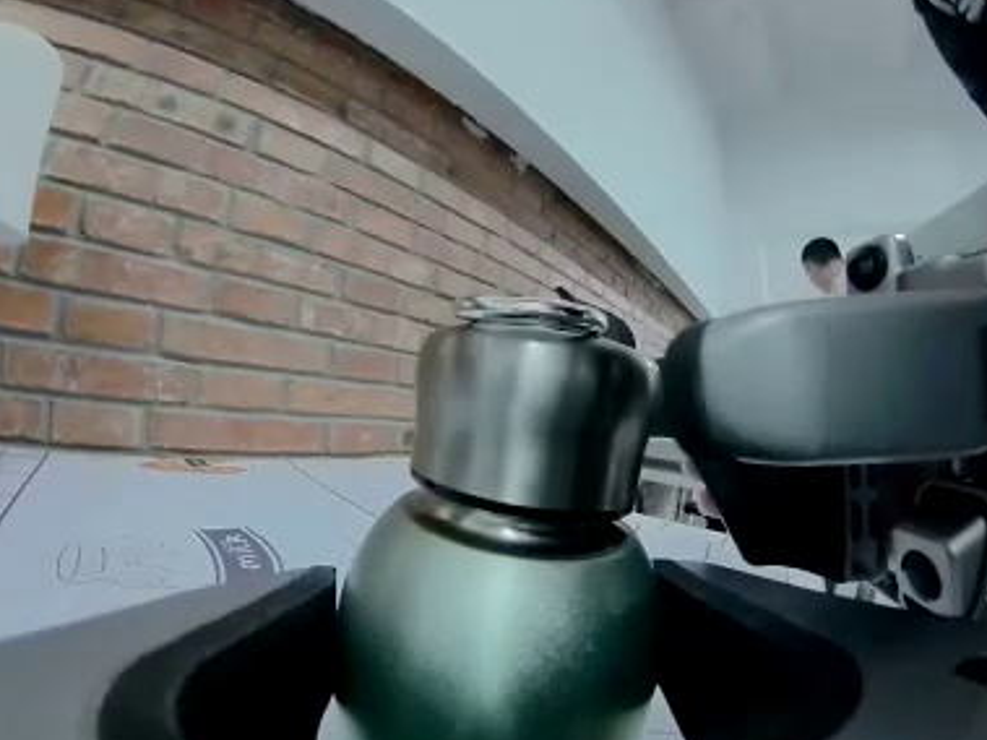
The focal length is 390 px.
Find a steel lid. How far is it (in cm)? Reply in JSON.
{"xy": [535, 412], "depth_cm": 7.2}
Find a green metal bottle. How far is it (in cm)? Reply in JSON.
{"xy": [498, 678], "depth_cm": 6.2}
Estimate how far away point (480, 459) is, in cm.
7.5
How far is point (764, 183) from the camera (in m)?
2.262
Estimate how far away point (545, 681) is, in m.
0.063
